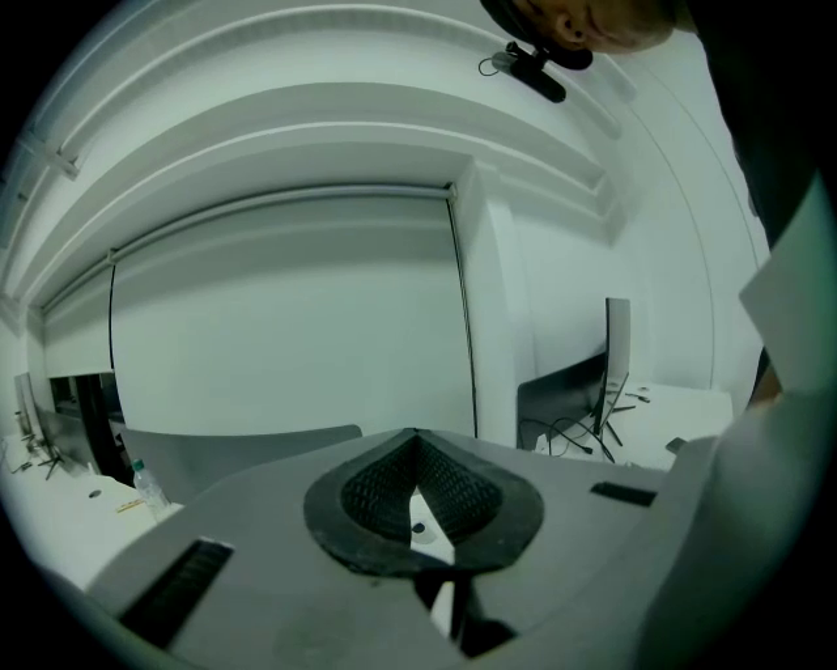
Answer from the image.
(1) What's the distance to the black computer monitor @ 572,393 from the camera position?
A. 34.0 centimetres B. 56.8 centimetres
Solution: B
